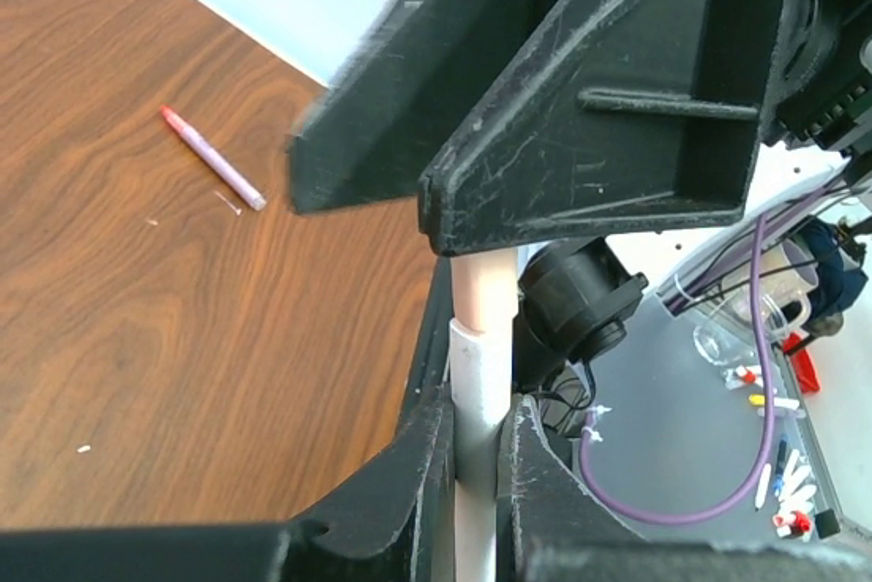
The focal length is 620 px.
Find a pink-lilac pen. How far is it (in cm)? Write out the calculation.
Pixel: (214, 160)
Opposite edges: (162, 107), (262, 208)
Span in pixels = √((262 - 162)² + (208 - 107)²) = 142 px
Physical span ≈ 10.7 cm
Distance = focal length · physical span / span in pixels = 620 · 10.7 / 142 = 46.7 cm
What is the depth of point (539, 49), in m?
0.100
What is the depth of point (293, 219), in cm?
49.4
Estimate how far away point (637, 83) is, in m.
0.117
